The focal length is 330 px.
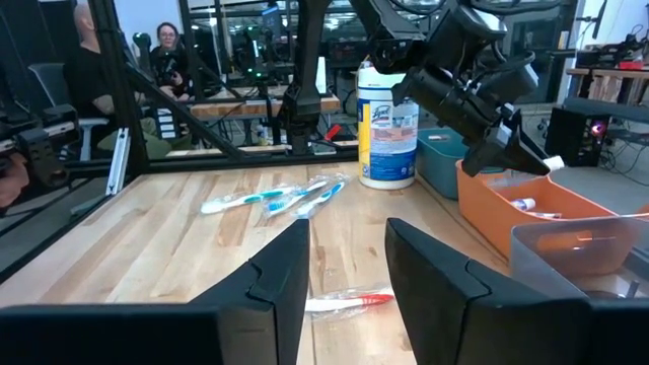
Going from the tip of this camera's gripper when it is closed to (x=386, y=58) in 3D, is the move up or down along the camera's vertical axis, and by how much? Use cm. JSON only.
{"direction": "up", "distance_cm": 18.7}

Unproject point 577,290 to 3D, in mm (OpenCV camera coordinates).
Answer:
(182, 77, 235)

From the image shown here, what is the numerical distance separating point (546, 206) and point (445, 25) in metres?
0.30

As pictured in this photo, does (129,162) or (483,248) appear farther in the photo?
(129,162)

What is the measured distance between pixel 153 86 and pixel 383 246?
0.58 m

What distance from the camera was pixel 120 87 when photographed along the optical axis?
66.5 centimetres

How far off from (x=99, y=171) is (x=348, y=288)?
670mm

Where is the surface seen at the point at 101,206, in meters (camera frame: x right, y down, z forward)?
(-0.403, 0.041, 0.593)

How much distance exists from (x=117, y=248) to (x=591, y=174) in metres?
3.34

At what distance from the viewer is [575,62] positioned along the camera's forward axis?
3.37 m

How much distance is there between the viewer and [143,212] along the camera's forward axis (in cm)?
56.2

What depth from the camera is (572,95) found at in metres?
3.35

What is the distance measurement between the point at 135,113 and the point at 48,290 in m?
0.43

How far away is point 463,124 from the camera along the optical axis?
0.41 meters

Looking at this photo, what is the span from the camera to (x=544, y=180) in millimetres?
486

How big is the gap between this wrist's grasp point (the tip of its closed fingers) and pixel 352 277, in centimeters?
28.5

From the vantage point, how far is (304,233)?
93 millimetres

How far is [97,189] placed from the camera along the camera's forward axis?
68.6cm

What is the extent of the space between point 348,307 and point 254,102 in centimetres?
176.5

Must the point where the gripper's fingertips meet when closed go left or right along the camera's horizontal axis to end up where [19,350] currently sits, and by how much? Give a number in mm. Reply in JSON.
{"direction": "left", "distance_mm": 42}

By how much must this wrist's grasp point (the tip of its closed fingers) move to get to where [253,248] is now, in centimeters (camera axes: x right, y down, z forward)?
(-10.6, 6.9, 33.1)

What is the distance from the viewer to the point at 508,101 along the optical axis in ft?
1.29

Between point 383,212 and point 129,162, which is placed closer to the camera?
point 383,212

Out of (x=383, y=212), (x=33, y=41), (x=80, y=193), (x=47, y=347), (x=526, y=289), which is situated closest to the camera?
(x=47, y=347)

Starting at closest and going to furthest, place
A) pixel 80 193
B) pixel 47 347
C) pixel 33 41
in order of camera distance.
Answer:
pixel 47 347 → pixel 80 193 → pixel 33 41

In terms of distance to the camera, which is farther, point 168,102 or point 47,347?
point 168,102

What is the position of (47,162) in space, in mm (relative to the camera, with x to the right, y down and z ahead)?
(-352, -26, 415)
